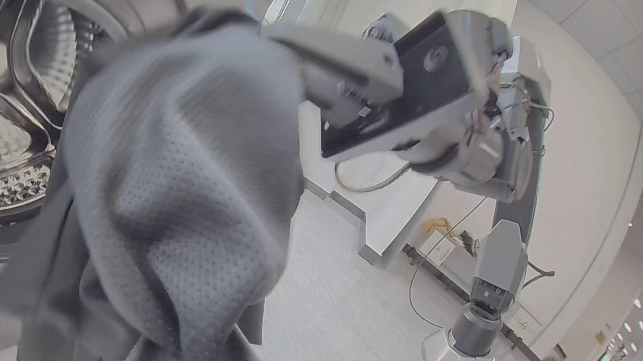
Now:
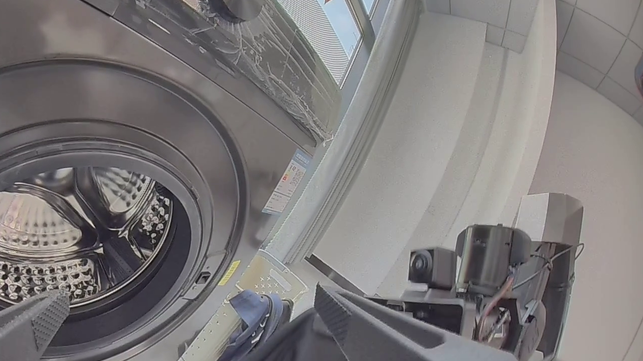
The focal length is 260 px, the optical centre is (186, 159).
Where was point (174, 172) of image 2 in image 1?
[105, 5]
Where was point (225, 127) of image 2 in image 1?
out of view
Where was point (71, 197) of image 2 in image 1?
[12, 97]
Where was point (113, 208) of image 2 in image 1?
[60, 105]
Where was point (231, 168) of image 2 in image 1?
[175, 9]
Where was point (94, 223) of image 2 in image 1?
[41, 123]
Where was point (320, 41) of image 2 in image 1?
out of view
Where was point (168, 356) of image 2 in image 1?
hidden
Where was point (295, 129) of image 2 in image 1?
out of view
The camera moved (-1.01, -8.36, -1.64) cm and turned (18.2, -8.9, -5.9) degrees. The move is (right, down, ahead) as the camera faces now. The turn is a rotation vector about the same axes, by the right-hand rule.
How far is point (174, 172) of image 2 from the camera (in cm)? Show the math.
In image 1: (105, 5)
Lens distortion: too large to triangulate
Estimated depth: about 27.0 cm
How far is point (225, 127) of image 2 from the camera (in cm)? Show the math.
In image 1: out of view, so can't triangulate
Estimated depth: about 27.5 cm
